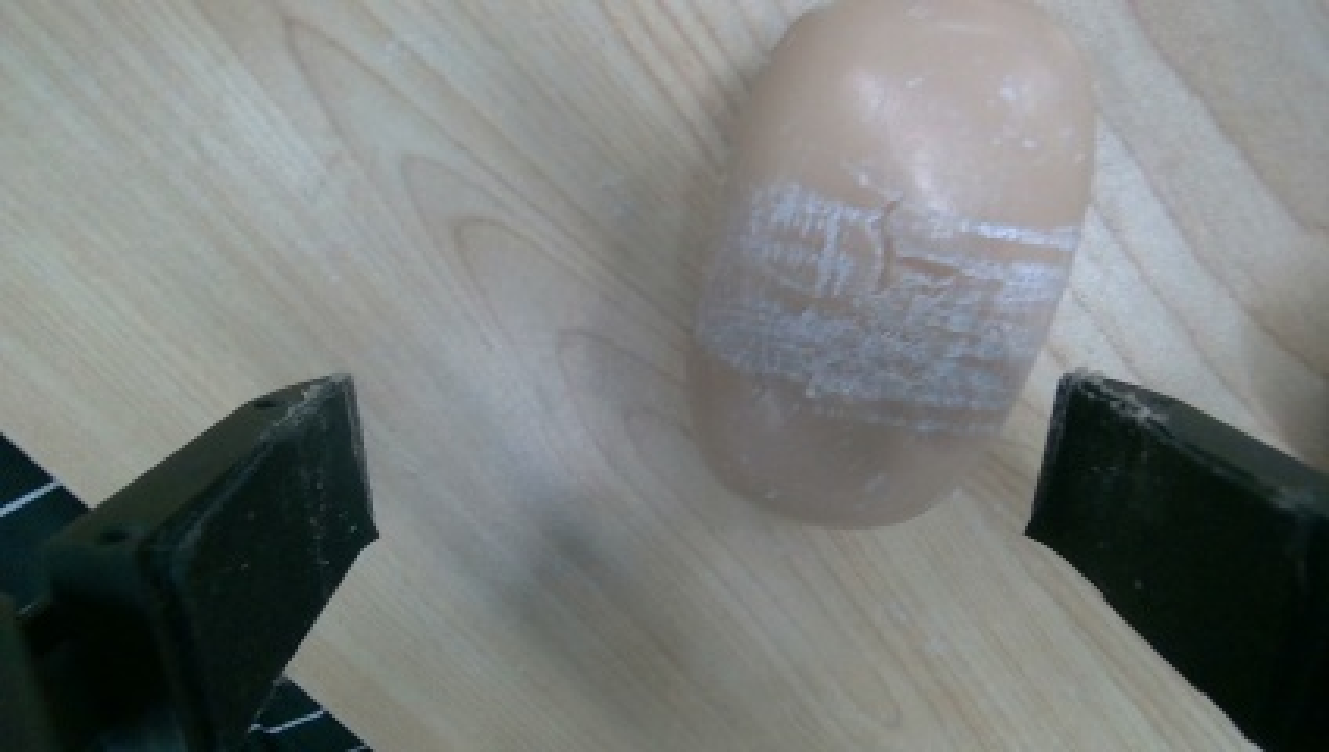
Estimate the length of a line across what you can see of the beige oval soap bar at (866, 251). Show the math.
Actual size ≈ 5.3 cm
Opposite edges: (725, 219), (1058, 295)
Apparent size = √((1058 − 725)² + (295 − 219)²) = 342 px
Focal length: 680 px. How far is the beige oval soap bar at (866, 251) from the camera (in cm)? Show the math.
Distance = focal length × actual size ÷ apparent size = 680 × 5.3 ÷ 342 = 10.5 cm
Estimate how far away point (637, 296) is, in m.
0.14
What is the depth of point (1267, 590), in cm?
6.3
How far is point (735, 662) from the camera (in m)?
0.17
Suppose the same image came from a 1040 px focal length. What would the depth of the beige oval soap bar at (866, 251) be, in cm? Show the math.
Distance = focal length × actual size ÷ apparent size = 1040 × 5.3 ÷ 342 = 16.1 cm
